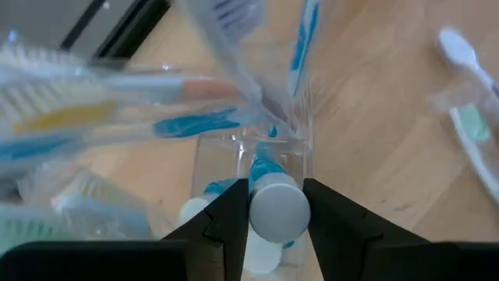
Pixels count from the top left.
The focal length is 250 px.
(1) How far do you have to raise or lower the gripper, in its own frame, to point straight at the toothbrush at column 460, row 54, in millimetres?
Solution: The gripper should go 54 mm up.
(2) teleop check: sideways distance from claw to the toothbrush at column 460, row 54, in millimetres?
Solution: 152 mm to the right, more or less.
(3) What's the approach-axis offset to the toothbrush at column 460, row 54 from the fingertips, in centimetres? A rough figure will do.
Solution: Looks like 11 cm.
